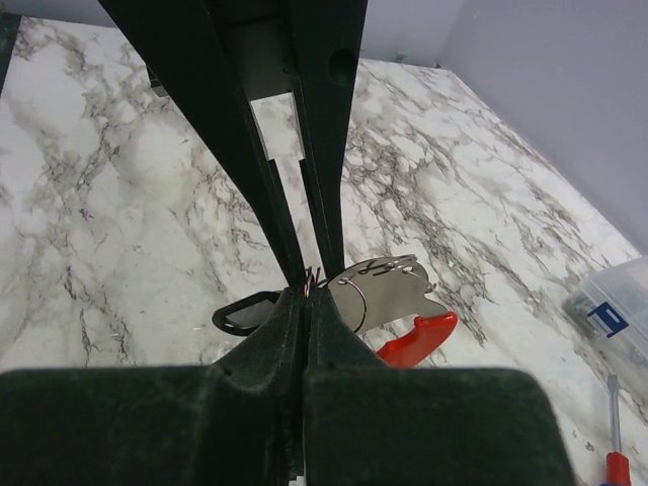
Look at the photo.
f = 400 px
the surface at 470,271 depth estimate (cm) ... 40.2
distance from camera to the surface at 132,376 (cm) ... 3.3
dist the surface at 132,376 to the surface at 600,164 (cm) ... 68.6
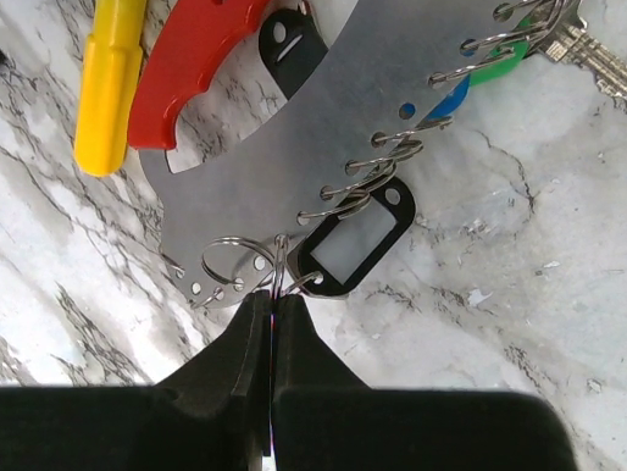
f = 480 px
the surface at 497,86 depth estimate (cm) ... 14.5
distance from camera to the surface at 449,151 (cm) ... 15.7
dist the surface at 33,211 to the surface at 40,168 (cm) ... 2.7
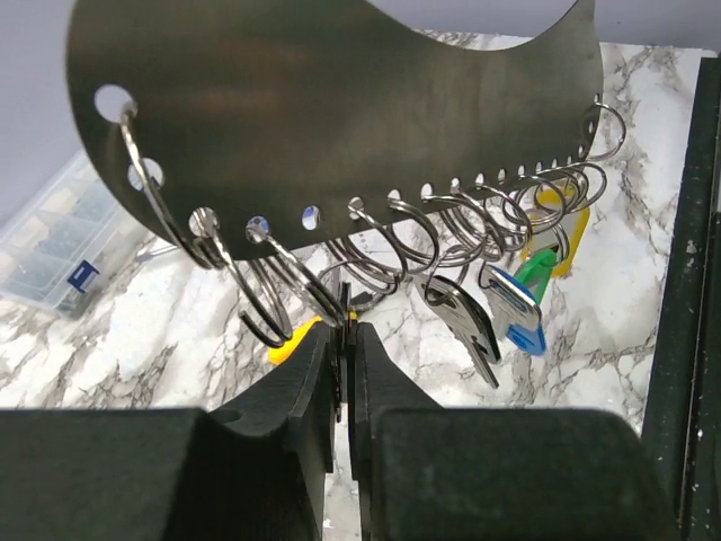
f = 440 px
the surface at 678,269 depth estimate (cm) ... 36.6
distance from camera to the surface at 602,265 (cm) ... 38.1
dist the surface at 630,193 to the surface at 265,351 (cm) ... 37.3
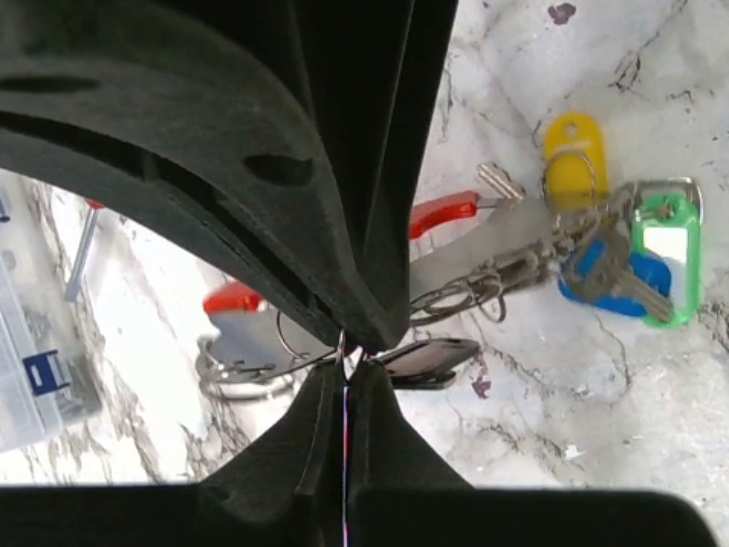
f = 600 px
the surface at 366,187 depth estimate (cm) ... 10.9
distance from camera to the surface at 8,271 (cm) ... 40.4
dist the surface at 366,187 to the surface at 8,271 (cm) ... 37.9
